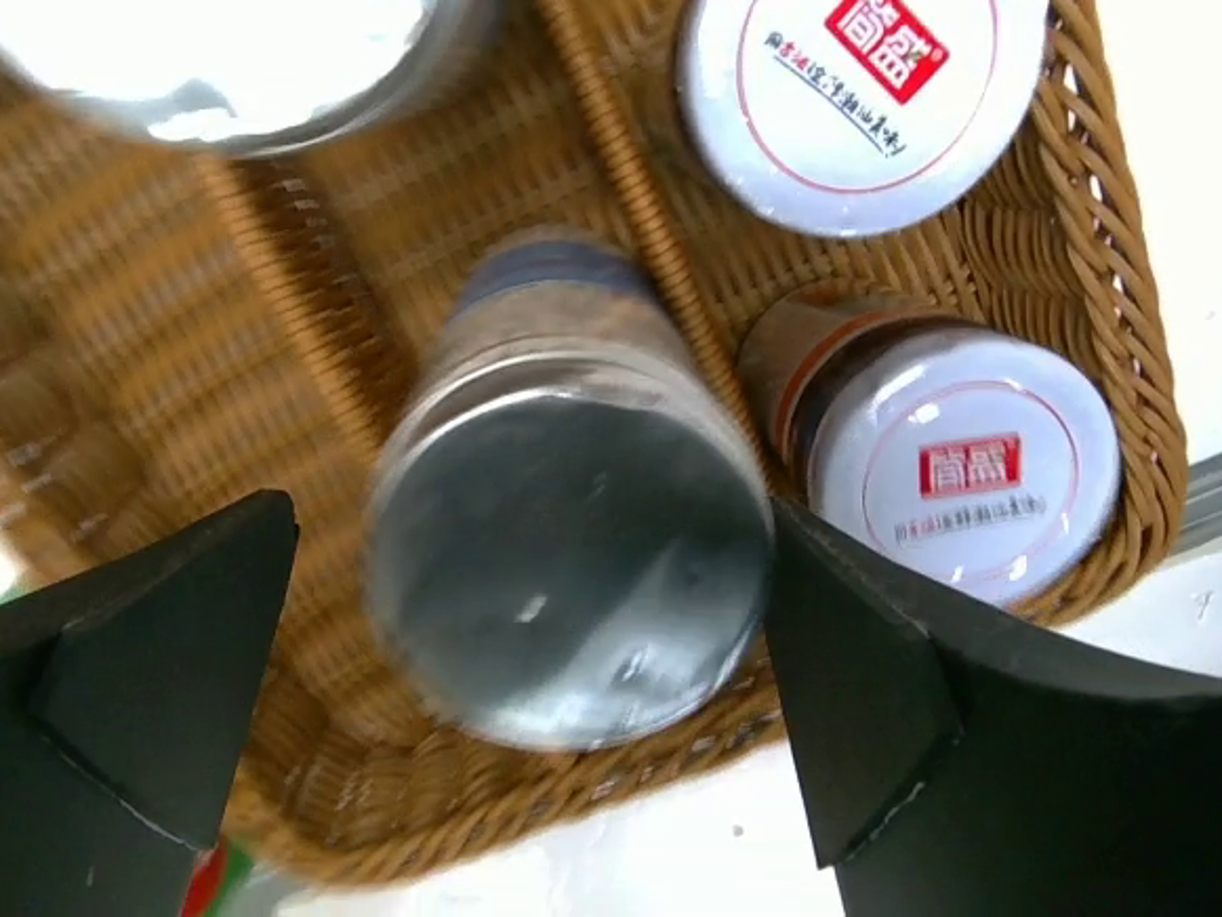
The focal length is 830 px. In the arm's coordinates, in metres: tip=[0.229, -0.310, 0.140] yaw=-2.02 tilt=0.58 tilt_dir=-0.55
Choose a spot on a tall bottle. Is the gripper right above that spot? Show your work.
Tall bottle: at (566, 592)
Where the gripper would land: (518, 513)
Gap right in the image ≈ 0.006 m
Gap up in the image ≈ 0.005 m (measured parallel to the ground, though from here the point appears below the landing spot)
Image right, in the arm's axes = (cos(yaw), sin(yaw)) = (cos(-2.02), sin(-2.02)) = (-0.434, -0.901)
Image up, in the arm's axes = (-sin(yaw), cos(yaw)) = (0.901, -0.434)
Move = gap right · image right + gap up · image up = 0.006 · (-0.434, -0.901) + 0.005 · (0.901, -0.434) = (0.002, -0.008) m
Target = tip + move = (0.229, -0.310) + (0.002, -0.008) = (0.231, -0.318) m
Distance to move = √(0.002² + (-0.008)²) = 0.008 m
Lined up (within 0.02 m)? 0.008 < 0.02, so yes
